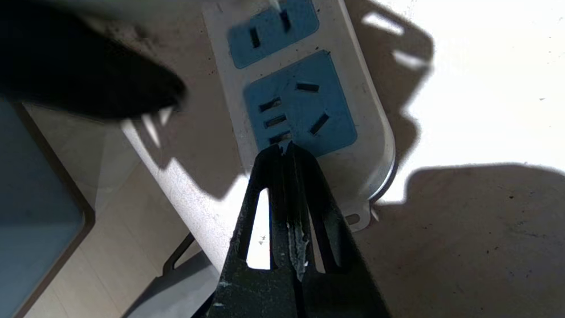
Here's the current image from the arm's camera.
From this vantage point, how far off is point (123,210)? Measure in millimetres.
around 1094 mm
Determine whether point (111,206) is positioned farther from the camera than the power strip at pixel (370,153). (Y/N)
Y
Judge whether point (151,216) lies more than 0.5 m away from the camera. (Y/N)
Y
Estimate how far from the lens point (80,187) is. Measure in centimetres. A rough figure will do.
around 117 cm
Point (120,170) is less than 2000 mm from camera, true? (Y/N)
Y
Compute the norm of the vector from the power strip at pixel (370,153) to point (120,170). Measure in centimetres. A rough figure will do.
around 113 cm
